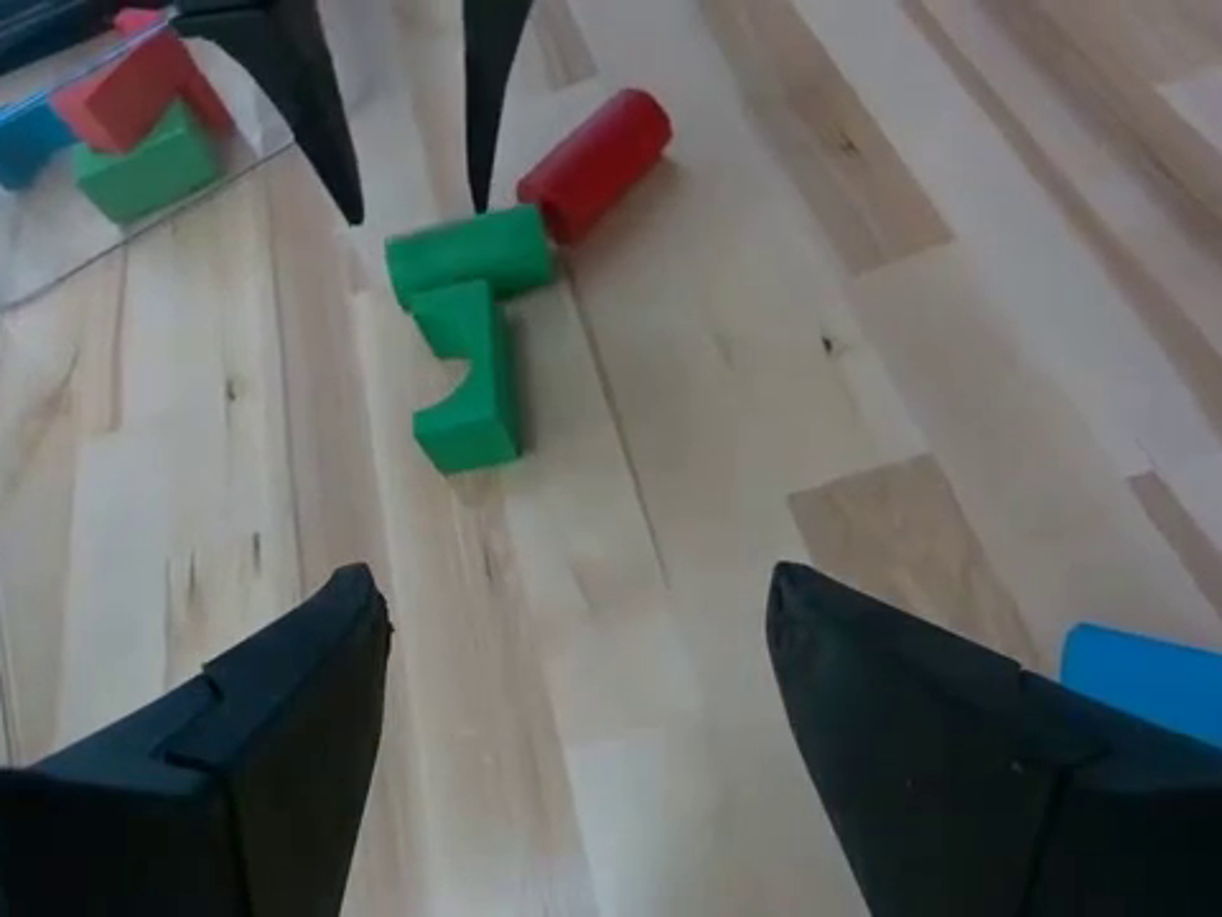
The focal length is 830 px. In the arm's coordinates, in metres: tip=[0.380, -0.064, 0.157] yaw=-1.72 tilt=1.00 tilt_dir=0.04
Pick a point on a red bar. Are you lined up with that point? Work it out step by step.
Red bar: pixel (581, 179)
Going straight down, the gripper lands at: (693, 833)
Offset right in the image ≈ -0.007 m
Offset up in the image ≈ 0.224 m
Image right, in the arm's axes = (cos(yaw), sin(yaw)) = (cos(-1.72), sin(-1.72)) = (-0.149, -0.989)
Image up, in the arm's axes = (-sin(yaw), cos(yaw)) = (0.989, -0.149)
Move = offset right * image right + offset up * image up = -0.007 * (-0.149, -0.989) + 0.224 * (0.989, -0.149) = (0.223, -0.026) m
New position = tip + move = (0.380, -0.064) + (0.223, -0.026) = (0.603, -0.090) m
Distance to move = sqrt(0.223^2 + (-0.026)^2) = 0.225 m
Lined up (within 0.02 m)? 0.225 >= 0.02, so no
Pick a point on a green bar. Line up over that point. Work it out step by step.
Green bar: pixel (490, 245)
Going straight down, the gripper lands at: (693, 833)
Offset right in the image ≈ -0.042 m
Offset up in the image ≈ 0.193 m
Image right, in the arm's axes = (cos(yaw), sin(yaw)) = (cos(-1.72), sin(-1.72)) = (-0.149, -0.989)
Image up, in the arm's axes = (-sin(yaw), cos(yaw)) = (0.989, -0.149)
Move = offset right * image right + offset up * image up = -0.042 * (-0.149, -0.989) + 0.193 * (0.989, -0.149) = (0.197, 0.013) m
New position = tip + move = (0.380, -0.064) + (0.197, 0.013) = (0.577, -0.051) m
Distance to move = sqrt(0.197^2 + 0.013^2) = 0.197 m
Already lined up (within 0.02 m)? 0.197 >= 0.02, so no
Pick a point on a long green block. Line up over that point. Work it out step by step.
Long green block: pixel (146, 179)
Going straight down, the gripper lands at: (693, 833)
Offset right in the image ≈ -0.214 m
Offset up in the image ≈ 0.293 m
Image right, in the arm's axes = (cos(yaw), sin(yaw)) = (cos(-1.72), sin(-1.72)) = (-0.149, -0.989)
Image up, in the arm's axes = (-sin(yaw), cos(yaw)) = (0.989, -0.149)
Move = offset right * image right + offset up * image up = -0.214 * (-0.149, -0.989) + 0.293 * (0.989, -0.149) = (0.322, 0.168) m
New position = tip + move = (0.380, -0.064) + (0.322, 0.168) = (0.702, 0.104) m
Distance to move = sqrt(0.322^2 + 0.168^2) = 0.363 m
Already lined up (within 0.02 m)? 0.363 >= 0.02, so no
